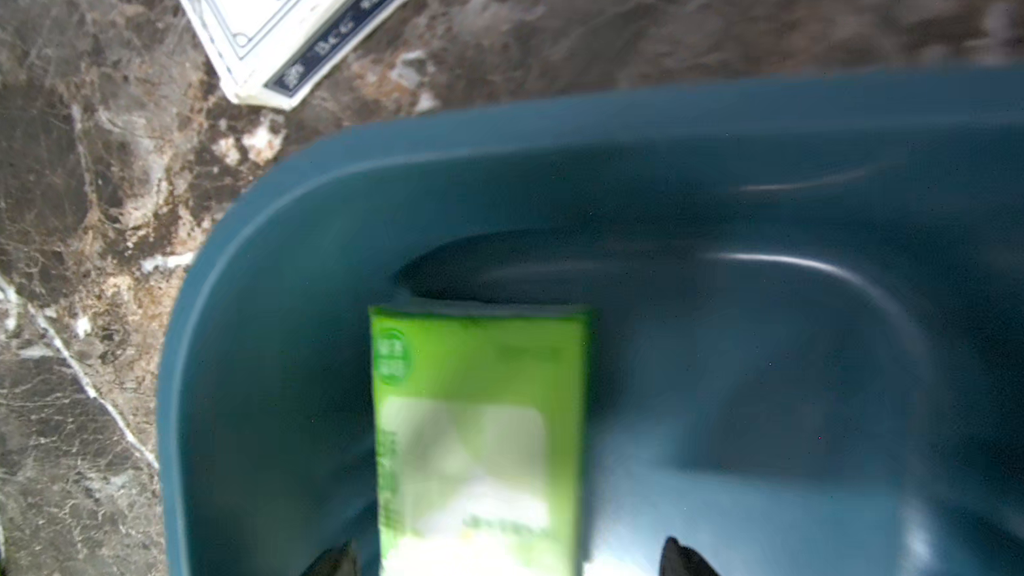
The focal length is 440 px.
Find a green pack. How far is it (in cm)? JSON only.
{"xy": [480, 372], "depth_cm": 9.5}
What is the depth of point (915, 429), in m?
0.102
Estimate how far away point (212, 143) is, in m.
0.148
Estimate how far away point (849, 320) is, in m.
0.102
